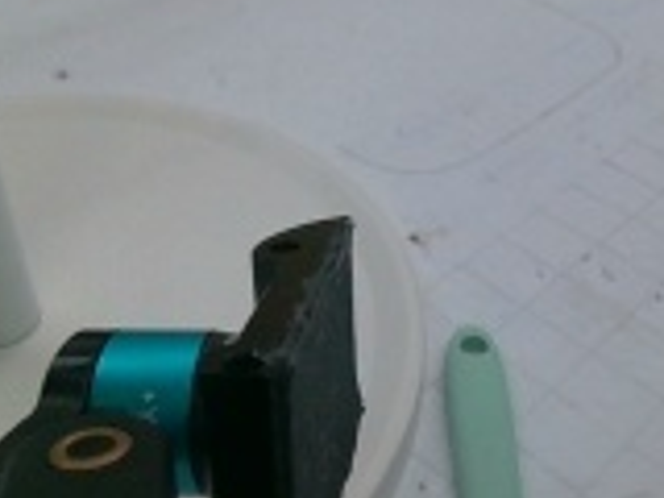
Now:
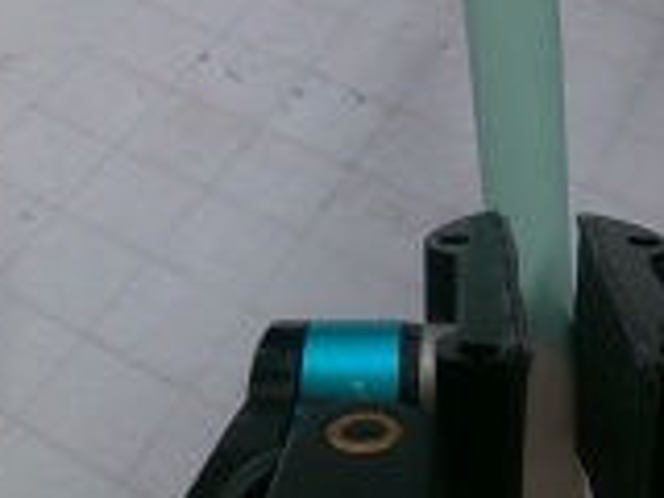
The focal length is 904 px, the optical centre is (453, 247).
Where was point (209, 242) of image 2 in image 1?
[594, 390]
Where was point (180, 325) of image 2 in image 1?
[574, 445]
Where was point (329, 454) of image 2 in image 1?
on the gripper
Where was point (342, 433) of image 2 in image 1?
on the gripper
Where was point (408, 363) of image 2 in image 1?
on the gripper
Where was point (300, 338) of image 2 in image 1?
on the gripper
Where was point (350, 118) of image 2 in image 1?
out of view
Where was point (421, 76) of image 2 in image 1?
out of view
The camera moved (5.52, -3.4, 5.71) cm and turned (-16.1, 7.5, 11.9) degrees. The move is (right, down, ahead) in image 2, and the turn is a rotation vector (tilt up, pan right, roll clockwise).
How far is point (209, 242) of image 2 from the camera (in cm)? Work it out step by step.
Match in image 1: (594, 390)
Lens distortion: small
Without the rotation = (594, 390) rotated by (16.1, -7.5, -11.9) degrees = (474, 116)
Parallax in x = 474 − 209 = 265 px
Pixels from centre = 474 − 453 = 21 px
Depth = (focal length × move right − pixels from centre × move ahead) / parallax = (904 × 5.52 − 21 × 5.71) / 265 = (4990.08 − 119.91) / 265 = 4870.17 / 265 = 18.4 cm
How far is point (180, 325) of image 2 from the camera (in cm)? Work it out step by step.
Match in image 1: (574, 445)
Lens distortion: small
Without the rotation = (574, 445) rotated by (16.1, -7.5, -11.9) degrees = (465, 172)
Parallax in x = 465 − 180 = 285 px
Pixels from centre = 465 − 453 = 12 px
Depth = (focal length × move right − pixels from centre × move ahead) / parallax = (904 × 5.52 − 12 × 5.71) / 285 = (4990.08 − 68.52) / 285 = 4921.56 / 285 = 17.3 cm
